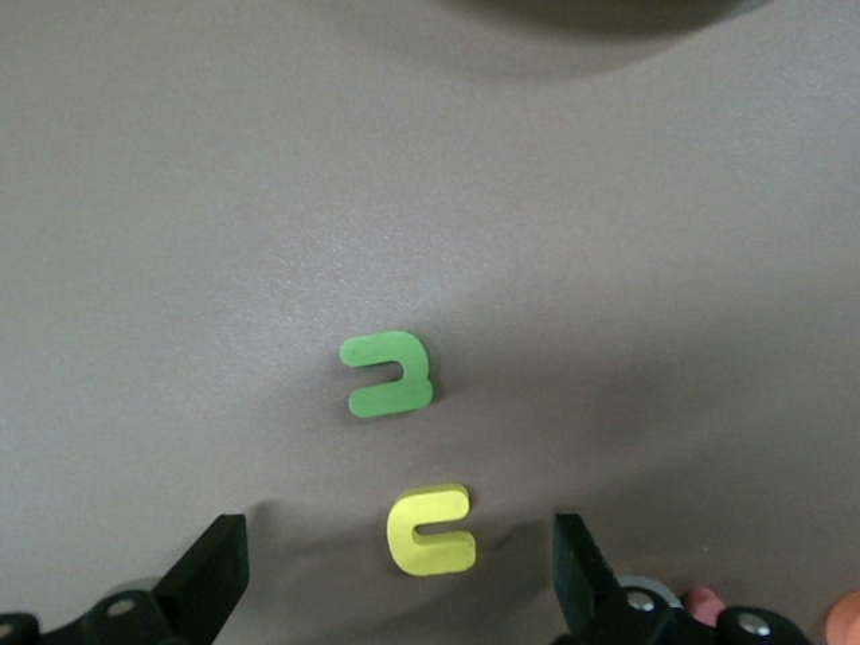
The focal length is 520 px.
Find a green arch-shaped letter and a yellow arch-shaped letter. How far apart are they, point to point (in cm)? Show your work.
Green arch-shaped letter: pixel (405, 395), depth ≈ 14.9 cm
Yellow arch-shaped letter: pixel (419, 554), depth ≈ 14.7 cm
Difference across the image ≈ 4.5 cm
Depth difference = 14.9 - 14.7 = 0.2 cm
Straight-line distance = √(difference across the image² + depth difference²) = √(4.5² + 0.2²) = 4.5 cm
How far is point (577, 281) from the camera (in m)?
0.154
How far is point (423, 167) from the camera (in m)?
0.156
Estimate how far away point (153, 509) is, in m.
0.157
